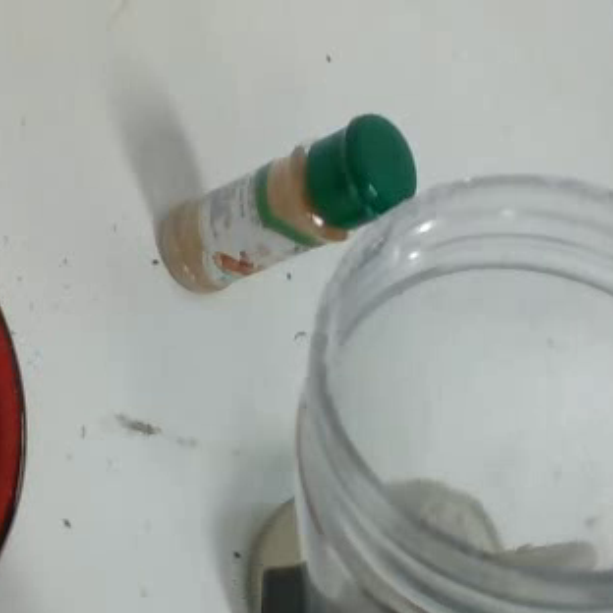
the green-capped spice bottle max extent ... 10.5 centimeters
the green-capped spice bottle_width ... 3.3 centimeters
the green-capped spice bottle depth value ... 41.7 centimeters
